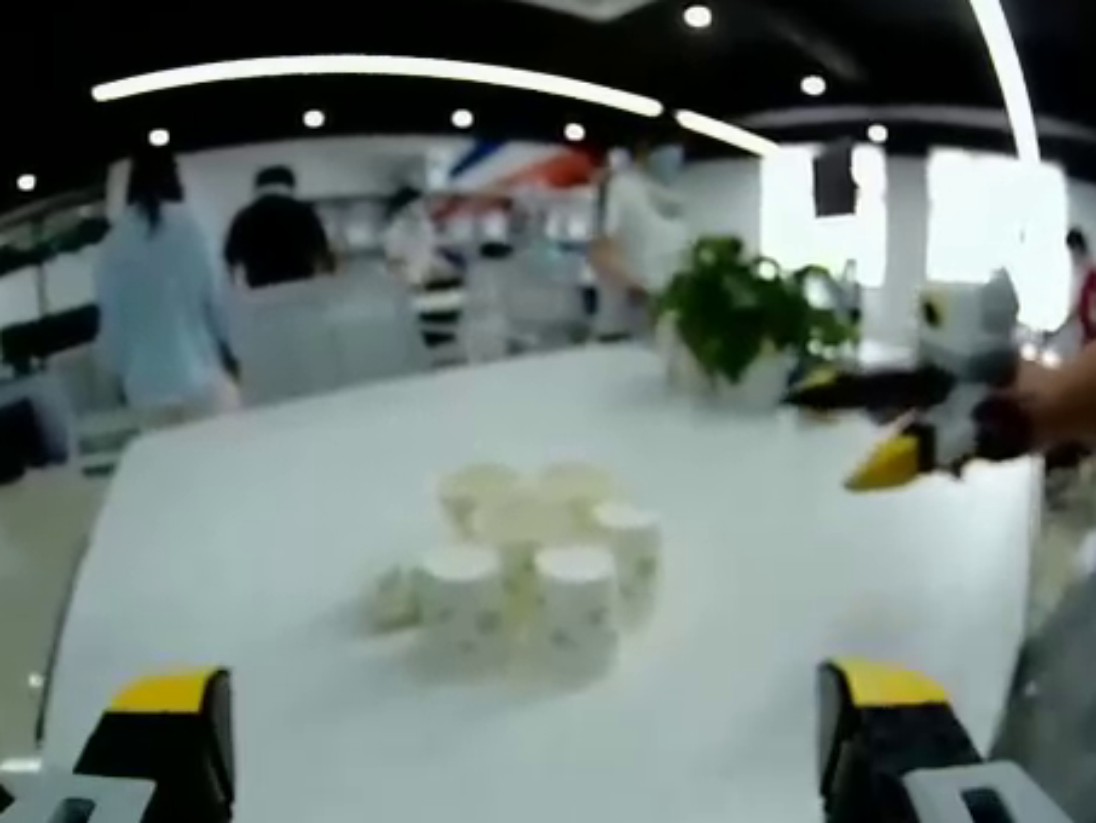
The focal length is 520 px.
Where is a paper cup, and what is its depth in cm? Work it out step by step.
Position in the image: (456, 577)
Edges: (420, 607), (502, 601)
Span in pixels = sqrt((502 - 420)^2 + (607 - 601)^2) = 82 px
Real span ≈ 5.3 cm
Distance = focal length * real span / span in pixels = 520 * 5.3 / 82 = 33.6 cm
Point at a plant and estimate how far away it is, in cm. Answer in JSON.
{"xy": [736, 306], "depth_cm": 74.8}
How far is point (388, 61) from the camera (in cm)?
285.0
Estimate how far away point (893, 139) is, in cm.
343.6
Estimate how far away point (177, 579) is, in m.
0.430
